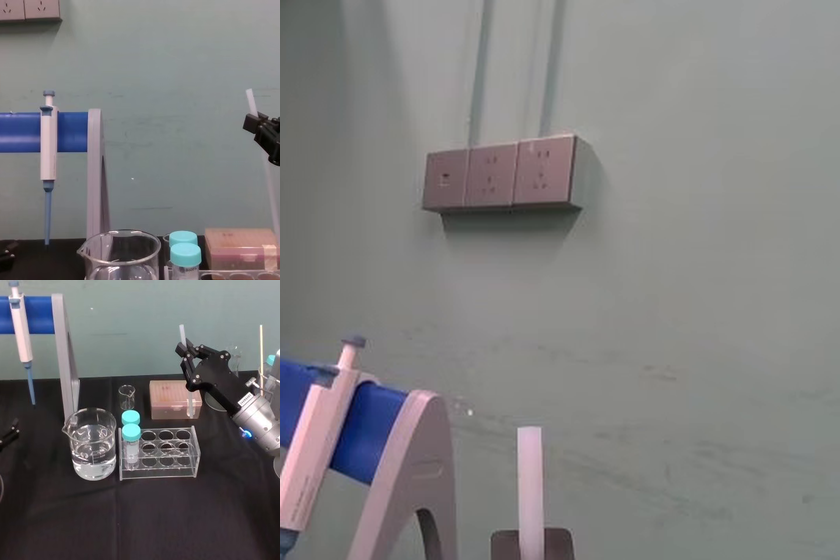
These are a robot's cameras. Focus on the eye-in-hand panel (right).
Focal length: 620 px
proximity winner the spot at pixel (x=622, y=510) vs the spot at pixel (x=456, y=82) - The spot at pixel (x=622, y=510)
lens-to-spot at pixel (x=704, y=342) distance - 69.9 centimeters
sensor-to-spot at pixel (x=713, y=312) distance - 69.8 centimeters
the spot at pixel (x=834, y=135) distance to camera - 66.0 centimeters
